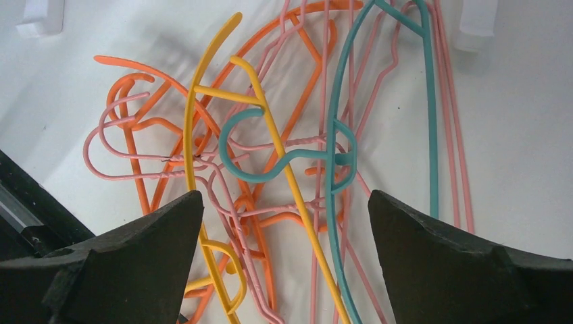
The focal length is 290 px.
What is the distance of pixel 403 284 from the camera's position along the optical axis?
10.6 centimetres

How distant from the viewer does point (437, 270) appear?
0.082 m

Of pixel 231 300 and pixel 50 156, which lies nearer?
pixel 231 300

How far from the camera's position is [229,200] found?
262 millimetres

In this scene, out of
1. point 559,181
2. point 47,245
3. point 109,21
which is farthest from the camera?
point 109,21

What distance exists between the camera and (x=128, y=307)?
79 millimetres

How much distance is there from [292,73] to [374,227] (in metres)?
0.200

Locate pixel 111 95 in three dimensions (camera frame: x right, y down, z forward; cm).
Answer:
(-18.1, -6.8, 29.4)

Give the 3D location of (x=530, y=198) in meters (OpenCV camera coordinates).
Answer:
(0.211, 0.032, 0.253)

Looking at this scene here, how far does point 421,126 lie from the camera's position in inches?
10.72

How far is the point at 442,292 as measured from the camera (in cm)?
8.0

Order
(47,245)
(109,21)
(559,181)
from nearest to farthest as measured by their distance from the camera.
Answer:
(559,181) < (47,245) < (109,21)

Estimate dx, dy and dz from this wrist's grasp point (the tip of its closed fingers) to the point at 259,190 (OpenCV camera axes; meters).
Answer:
(-0.027, 0.010, 0.132)

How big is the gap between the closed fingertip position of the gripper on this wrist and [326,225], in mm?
131

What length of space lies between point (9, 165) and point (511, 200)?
0.515m

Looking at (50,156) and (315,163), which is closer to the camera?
(315,163)

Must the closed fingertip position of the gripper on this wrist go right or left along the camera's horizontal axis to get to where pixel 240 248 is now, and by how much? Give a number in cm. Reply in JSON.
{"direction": "left", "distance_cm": 4.1}

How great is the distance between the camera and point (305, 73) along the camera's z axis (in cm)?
29.3

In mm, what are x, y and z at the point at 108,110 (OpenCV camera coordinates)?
(-180, -52, 288)

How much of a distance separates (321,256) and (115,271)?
19.2cm

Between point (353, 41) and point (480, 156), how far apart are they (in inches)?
6.36

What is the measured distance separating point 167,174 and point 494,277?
0.271 m

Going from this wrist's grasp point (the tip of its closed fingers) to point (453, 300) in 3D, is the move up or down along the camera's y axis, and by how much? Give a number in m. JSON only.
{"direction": "down", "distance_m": 0.019}

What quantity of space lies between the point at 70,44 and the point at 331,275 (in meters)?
0.379

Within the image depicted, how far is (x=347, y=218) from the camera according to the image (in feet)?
0.879

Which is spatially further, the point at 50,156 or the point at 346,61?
the point at 50,156

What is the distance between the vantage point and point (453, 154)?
0.266m
